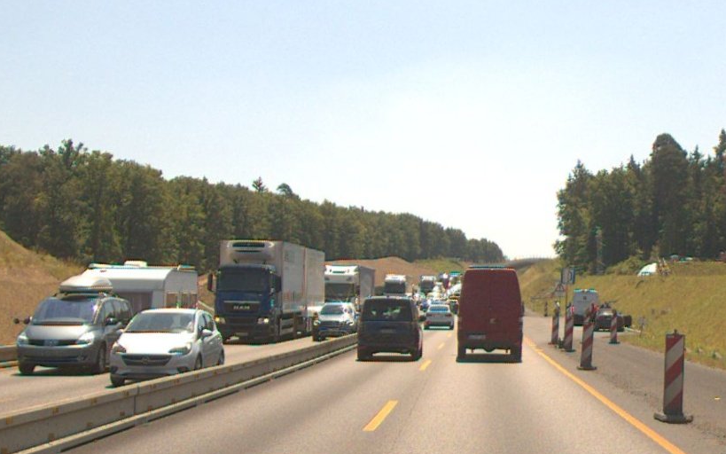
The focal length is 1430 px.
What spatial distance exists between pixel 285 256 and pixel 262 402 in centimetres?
3603

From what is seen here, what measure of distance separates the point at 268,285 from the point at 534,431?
40.7 meters

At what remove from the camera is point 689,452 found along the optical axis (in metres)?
15.5

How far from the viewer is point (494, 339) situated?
41449 mm

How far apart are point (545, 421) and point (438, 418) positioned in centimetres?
161

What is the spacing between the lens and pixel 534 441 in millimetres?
17027

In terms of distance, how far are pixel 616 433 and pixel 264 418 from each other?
198 inches

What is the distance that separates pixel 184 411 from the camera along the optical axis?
21521mm

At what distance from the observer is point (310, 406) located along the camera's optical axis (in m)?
23.0

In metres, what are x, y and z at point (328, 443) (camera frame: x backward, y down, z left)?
(-16.37, 2.36, 0.40)

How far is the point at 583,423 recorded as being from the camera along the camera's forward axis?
19.5m

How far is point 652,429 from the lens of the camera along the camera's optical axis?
60.9 ft

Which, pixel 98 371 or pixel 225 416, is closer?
pixel 225 416

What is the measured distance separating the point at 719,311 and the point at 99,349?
141 ft

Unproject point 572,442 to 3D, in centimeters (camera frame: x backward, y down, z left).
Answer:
(-1666, 243, -246)

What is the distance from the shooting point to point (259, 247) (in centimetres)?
5948

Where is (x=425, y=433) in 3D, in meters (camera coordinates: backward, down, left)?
(-17.94, 2.47, -0.77)

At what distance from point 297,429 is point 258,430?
20.0 inches

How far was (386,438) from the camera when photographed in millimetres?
17202
